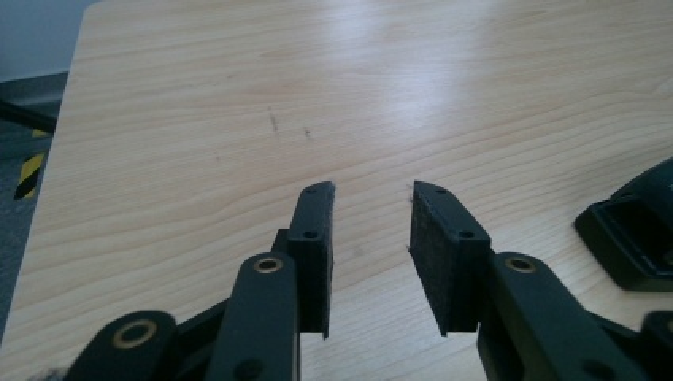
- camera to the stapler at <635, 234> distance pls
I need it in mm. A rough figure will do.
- 172 mm.
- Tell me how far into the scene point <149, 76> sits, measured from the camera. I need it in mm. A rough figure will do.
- 291 mm.
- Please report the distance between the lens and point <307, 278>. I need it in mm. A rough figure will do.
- 79 mm.
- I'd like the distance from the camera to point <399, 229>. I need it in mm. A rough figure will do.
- 196 mm.
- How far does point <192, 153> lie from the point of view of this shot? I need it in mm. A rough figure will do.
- 233 mm.
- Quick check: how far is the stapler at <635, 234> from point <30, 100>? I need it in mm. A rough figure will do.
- 1673 mm.
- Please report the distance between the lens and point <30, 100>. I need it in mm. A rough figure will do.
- 1229 mm.
